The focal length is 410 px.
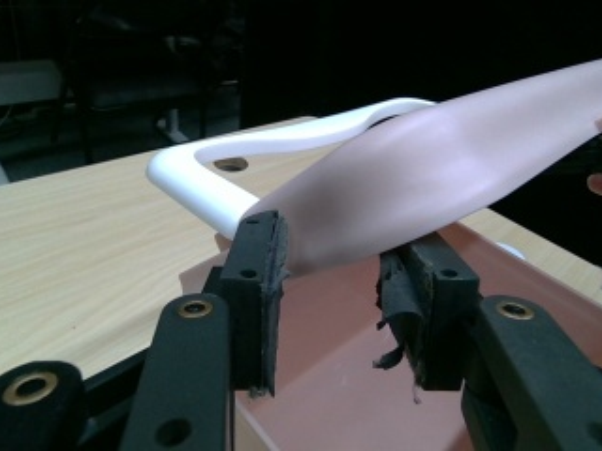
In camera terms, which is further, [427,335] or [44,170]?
[44,170]

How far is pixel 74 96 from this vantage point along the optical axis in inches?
46.84

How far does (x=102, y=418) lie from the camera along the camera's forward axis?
0.063 m

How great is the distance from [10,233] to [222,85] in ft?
7.393

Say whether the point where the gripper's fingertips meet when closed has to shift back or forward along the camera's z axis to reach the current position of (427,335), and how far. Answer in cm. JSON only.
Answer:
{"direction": "back", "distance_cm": 3.5}

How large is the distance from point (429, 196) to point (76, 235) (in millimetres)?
424

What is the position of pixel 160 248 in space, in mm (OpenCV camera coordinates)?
(-146, 25, 422)

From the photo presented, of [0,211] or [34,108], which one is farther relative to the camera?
[34,108]

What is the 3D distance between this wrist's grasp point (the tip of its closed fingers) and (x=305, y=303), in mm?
217

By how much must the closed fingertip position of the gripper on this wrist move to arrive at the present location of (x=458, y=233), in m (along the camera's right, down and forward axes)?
(0.108, 0.000, 0.193)

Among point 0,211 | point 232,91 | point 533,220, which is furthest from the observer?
point 232,91

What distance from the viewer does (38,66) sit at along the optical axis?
4.684ft

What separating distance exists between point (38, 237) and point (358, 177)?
425 millimetres

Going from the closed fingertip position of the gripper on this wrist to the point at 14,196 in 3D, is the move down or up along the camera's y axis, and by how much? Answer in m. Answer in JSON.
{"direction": "up", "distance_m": 0.040}

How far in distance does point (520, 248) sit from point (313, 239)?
502mm

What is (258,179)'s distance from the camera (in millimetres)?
564

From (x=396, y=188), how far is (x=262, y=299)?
0.037 m

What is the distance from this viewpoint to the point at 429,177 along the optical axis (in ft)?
0.286

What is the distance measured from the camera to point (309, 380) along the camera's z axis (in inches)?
12.88

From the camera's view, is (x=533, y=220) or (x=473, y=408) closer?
(x=473, y=408)

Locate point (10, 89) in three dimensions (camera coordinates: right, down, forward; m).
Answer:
(-1.022, -0.480, 1.404)

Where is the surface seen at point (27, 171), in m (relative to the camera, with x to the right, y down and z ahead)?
(-1.051, -0.206, 1.538)

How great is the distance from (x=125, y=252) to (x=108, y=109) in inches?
38.05

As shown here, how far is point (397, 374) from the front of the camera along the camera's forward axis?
0.342m

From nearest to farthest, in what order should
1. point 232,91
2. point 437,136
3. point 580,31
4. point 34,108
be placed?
point 437,136 → point 580,31 → point 34,108 → point 232,91

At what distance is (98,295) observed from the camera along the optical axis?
0.362 m

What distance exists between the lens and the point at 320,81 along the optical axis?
1226 mm
